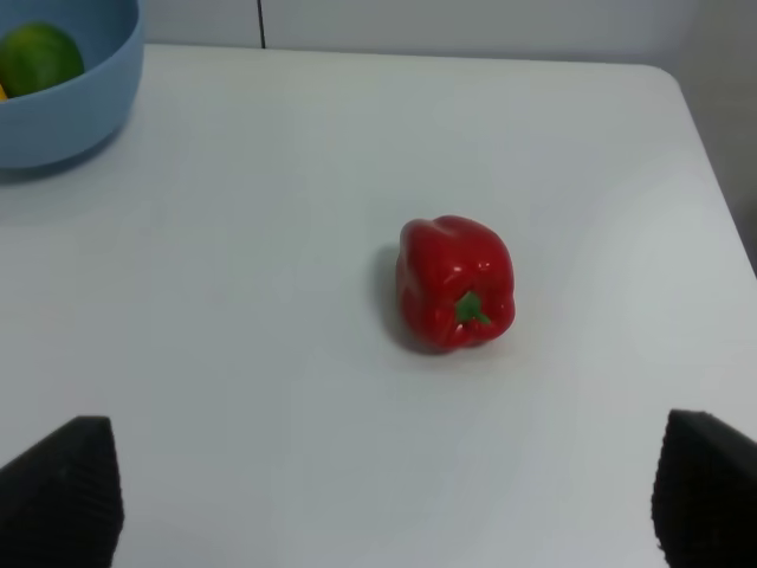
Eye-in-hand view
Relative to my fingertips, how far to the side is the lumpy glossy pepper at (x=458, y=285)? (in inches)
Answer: right: 1.8 in
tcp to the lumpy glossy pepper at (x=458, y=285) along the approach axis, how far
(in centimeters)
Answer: 29.4 cm
